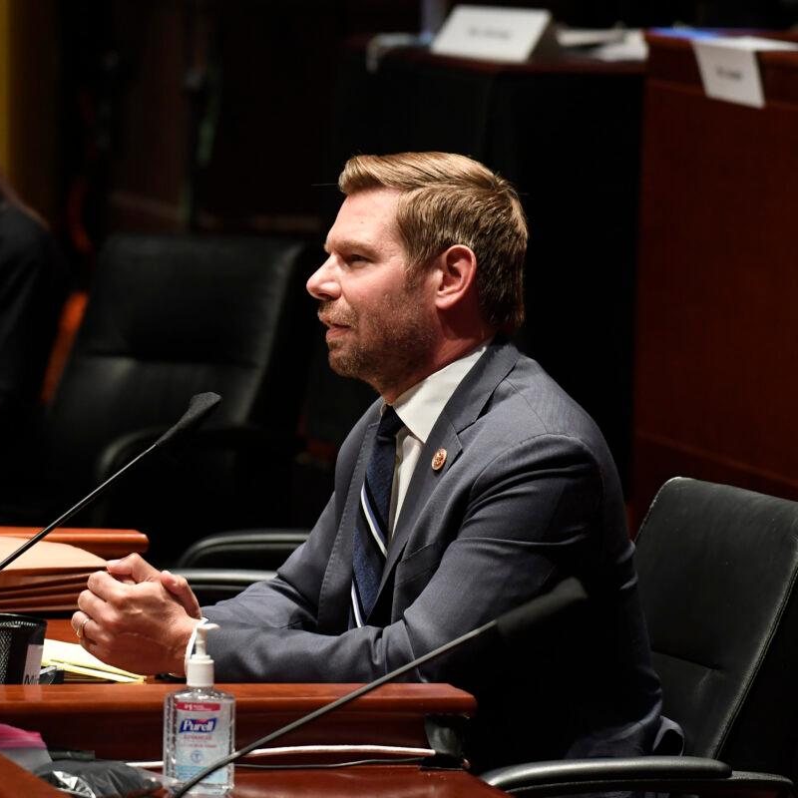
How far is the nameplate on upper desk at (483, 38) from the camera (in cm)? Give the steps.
Edge pixels: (438, 31), (542, 38)
True size ≈ 21.9 cm
Apparent size = √((542 - 438)² + (38 - 31)²) = 104 px
Focal length ≈ 3880 px
Distance from the camera = focal length · true size / apparent size = 3880 · 21.9 / 104 = 817.0 cm
